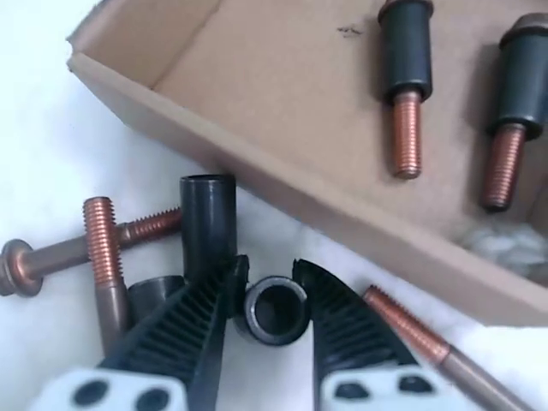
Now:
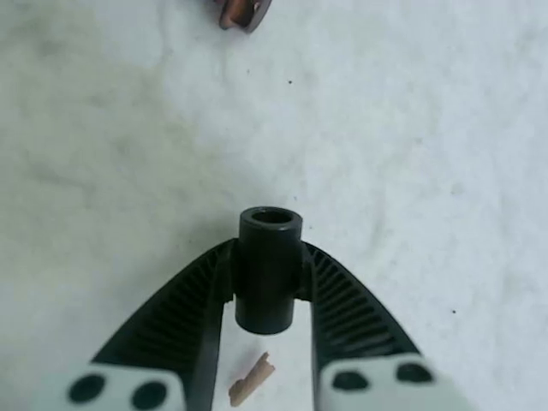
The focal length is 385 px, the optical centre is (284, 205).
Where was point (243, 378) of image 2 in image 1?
out of view
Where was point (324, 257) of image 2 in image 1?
on the gripper
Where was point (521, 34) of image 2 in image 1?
out of view
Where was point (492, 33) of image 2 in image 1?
out of view
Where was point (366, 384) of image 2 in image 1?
on the gripper
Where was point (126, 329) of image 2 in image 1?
on the gripper
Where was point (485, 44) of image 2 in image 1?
out of view
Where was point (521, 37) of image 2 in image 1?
out of view
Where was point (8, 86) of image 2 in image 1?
out of view
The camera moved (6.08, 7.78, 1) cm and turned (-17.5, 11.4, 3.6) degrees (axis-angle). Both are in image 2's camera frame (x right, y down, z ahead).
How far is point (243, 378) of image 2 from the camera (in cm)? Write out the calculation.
Match in image 1: out of view, so can't triangulate
Depth ≈ 14.2 cm
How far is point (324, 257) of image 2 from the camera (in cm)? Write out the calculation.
Match in image 1: it moves with the camera, so can't triangulate
Depth ≈ 11.8 cm
